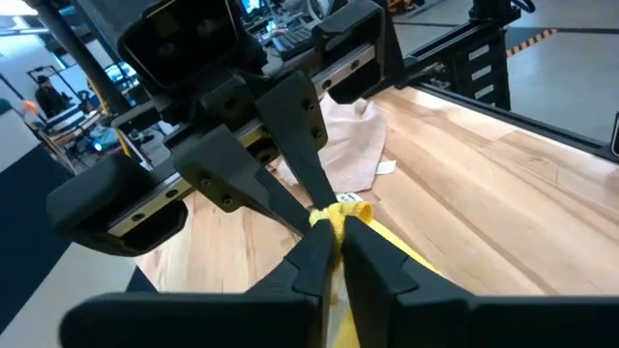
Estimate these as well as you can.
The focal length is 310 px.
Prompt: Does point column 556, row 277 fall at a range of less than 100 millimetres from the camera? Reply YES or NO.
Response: NO

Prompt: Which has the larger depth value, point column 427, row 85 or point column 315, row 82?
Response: point column 427, row 85

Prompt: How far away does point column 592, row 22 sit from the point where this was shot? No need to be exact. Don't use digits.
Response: two thousand three hundred eleven millimetres

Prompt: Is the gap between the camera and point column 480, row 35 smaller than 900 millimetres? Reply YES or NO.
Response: YES

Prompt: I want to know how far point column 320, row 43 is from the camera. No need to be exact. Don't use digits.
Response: one hundred seventy-four millimetres

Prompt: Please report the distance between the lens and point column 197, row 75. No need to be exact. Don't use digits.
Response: one hundred sixty-six millimetres

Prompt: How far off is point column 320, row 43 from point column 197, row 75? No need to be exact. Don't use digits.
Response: sixty-nine millimetres

